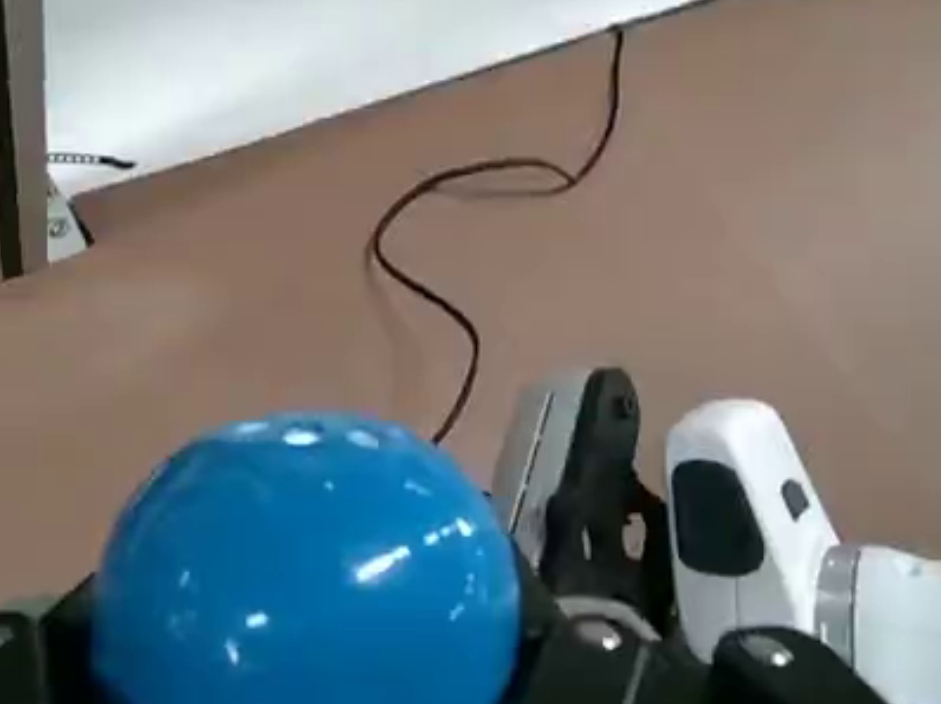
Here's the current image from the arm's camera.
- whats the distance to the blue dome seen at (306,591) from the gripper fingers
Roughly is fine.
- I estimate 2 in.
